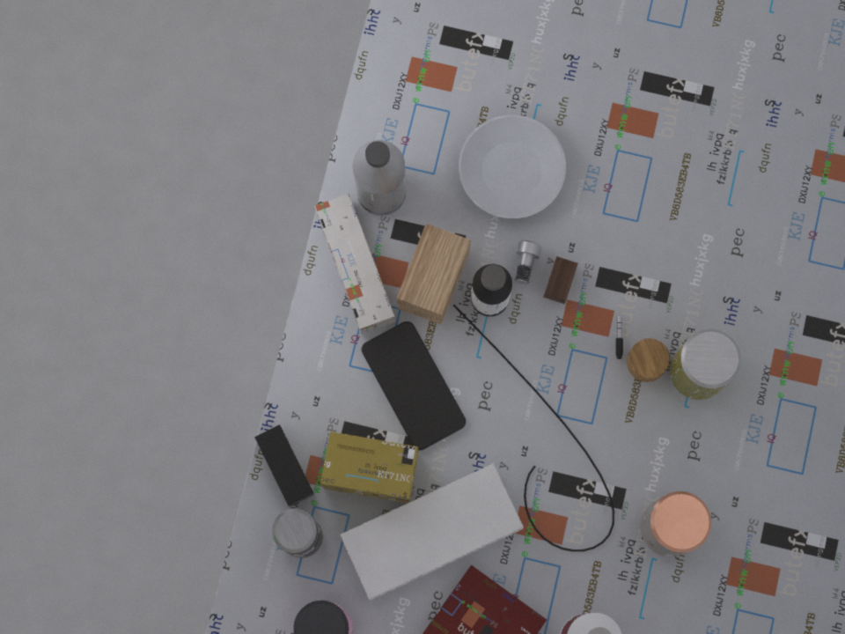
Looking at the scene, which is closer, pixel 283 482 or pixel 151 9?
pixel 283 482

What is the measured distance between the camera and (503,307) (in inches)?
86.09

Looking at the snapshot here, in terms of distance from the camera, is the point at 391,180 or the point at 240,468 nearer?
the point at 391,180

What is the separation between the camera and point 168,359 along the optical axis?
119.40 inches

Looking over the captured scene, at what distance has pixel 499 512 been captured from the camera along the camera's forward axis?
83.55 inches

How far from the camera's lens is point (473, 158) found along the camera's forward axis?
88.21 inches

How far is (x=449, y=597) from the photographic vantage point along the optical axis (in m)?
2.136

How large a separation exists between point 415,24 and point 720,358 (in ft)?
2.017

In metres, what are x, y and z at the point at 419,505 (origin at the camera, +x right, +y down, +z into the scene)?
(-0.004, 0.236, 2.124)

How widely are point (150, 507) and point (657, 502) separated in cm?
120.1

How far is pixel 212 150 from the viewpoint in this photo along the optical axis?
3105 mm

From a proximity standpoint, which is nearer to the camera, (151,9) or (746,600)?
(746,600)

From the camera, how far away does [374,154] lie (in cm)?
206.8

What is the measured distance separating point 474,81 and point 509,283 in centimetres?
31.6

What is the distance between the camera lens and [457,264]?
7.075ft

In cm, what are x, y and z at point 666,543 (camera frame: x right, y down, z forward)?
(29.4, 27.3, 204.9)

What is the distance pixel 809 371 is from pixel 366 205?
2.006 feet

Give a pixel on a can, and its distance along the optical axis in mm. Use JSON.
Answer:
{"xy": [676, 524], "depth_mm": 2053}
